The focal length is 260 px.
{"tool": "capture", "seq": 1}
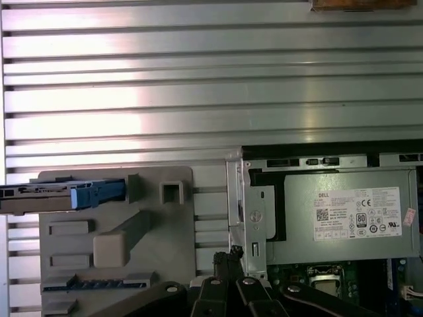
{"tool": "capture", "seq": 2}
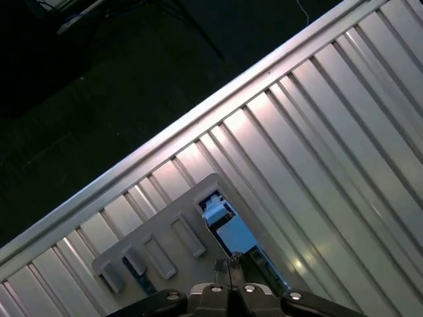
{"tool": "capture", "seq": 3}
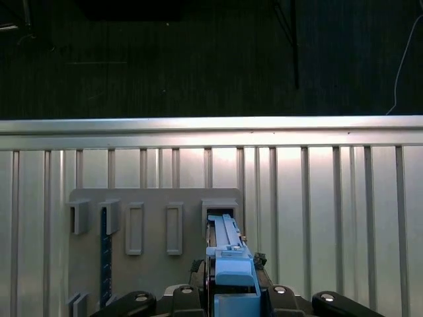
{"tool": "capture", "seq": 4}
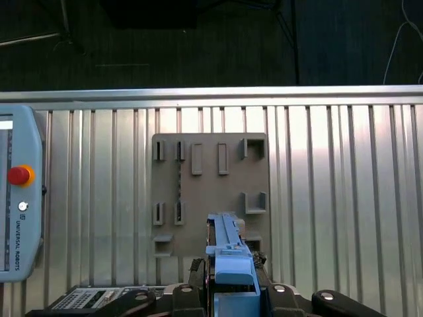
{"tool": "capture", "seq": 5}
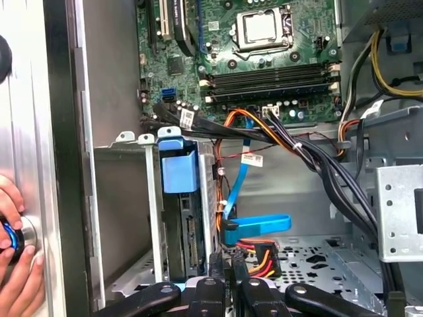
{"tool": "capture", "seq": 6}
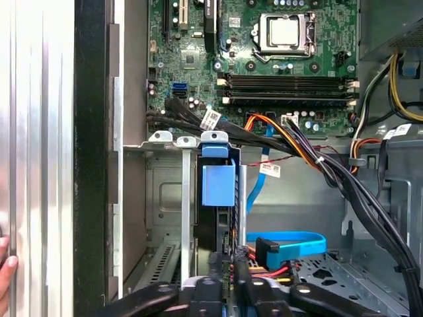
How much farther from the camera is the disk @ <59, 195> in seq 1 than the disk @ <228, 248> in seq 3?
6.1 cm.
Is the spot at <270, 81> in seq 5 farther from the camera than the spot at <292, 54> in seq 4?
No.
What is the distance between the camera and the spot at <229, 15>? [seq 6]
30.6 cm.
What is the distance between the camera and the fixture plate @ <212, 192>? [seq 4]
46.2 cm.
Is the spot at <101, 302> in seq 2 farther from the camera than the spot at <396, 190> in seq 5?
Yes.
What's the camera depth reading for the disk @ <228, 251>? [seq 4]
14.3 cm.
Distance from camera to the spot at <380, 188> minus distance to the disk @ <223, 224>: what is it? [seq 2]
16.0 cm.
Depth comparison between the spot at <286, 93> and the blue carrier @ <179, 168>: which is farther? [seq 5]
The spot at <286, 93>.
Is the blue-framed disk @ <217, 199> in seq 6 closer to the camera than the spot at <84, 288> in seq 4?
Yes.
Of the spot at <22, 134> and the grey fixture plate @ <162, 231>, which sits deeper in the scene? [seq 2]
The spot at <22, 134>.
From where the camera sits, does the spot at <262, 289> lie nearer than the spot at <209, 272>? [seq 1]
Yes.
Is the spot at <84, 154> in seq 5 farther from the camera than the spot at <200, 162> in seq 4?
No.
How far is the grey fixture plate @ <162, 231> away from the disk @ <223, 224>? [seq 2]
16.6 cm.
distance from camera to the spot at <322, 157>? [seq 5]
24.5 cm.
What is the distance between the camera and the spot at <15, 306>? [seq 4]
45.8 cm.
